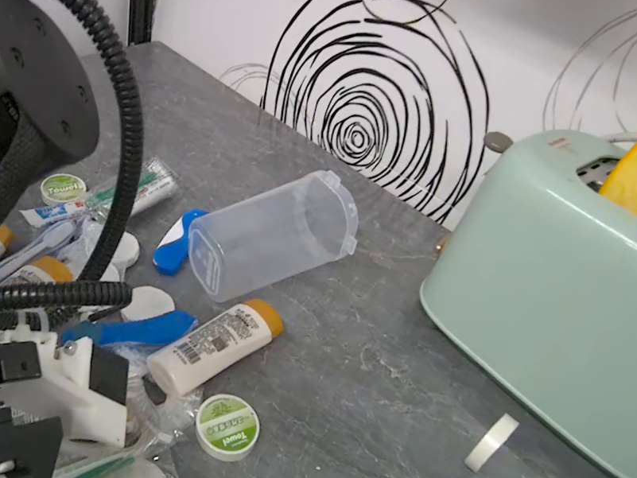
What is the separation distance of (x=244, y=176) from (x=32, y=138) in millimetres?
476

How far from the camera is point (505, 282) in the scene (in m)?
0.46

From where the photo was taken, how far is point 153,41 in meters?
0.85

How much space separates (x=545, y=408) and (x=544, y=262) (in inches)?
4.26

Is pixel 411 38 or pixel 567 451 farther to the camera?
pixel 411 38

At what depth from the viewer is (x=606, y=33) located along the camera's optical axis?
1.879 ft

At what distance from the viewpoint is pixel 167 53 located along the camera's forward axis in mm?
838

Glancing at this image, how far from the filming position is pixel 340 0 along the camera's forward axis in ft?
2.32

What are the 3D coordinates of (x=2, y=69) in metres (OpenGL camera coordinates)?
(-0.098, 0.050, -0.151)

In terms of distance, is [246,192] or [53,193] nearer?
[53,193]

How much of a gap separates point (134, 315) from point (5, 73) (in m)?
0.29

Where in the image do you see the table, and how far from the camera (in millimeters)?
(390, 382), 463 millimeters

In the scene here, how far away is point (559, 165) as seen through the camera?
1.466 ft

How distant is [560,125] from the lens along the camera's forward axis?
61.6 cm

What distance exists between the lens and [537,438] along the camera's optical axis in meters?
0.47

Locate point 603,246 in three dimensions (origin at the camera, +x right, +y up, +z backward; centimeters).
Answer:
(18.0, -0.7, -41.0)

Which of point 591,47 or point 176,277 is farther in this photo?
point 591,47

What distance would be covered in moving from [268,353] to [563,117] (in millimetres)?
377
